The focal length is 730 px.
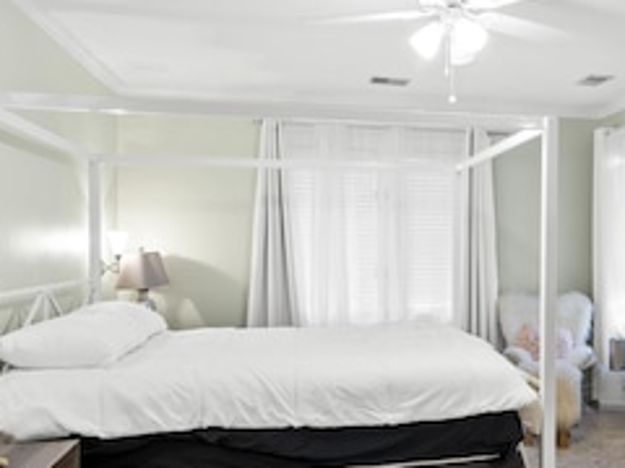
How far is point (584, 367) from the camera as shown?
5.29 m

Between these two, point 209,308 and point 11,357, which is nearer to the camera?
point 11,357

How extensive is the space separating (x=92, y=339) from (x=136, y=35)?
6.25 ft

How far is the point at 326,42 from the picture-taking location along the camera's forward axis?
4188 mm

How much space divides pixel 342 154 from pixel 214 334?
202 centimetres

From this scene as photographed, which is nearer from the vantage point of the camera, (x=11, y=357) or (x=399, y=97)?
(x=11, y=357)

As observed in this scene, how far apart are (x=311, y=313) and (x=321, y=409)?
2.74 metres

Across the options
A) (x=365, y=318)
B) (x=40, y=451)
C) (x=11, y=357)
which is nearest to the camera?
(x=40, y=451)

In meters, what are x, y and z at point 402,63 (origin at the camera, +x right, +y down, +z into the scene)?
(0.59, -1.06, 4.55)

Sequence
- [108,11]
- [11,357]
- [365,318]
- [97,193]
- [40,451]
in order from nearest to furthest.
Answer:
1. [40,451]
2. [11,357]
3. [108,11]
4. [97,193]
5. [365,318]

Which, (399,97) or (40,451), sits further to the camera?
(399,97)

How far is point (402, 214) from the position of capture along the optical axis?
18.6 ft

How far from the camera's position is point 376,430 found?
290 centimetres

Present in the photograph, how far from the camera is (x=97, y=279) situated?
4.78m

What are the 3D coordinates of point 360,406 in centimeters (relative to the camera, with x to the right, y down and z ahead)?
(21, 68, 286)

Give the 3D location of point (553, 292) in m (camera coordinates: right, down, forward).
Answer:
(1.00, 0.24, 2.89)

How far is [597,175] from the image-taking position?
5460mm

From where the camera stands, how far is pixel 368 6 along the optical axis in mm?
3524

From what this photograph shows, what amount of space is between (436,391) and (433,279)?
286 centimetres

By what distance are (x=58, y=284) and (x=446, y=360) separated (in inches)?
89.2

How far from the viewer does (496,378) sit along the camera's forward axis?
289 centimetres

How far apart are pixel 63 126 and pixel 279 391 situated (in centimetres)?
246

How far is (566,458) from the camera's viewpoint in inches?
162
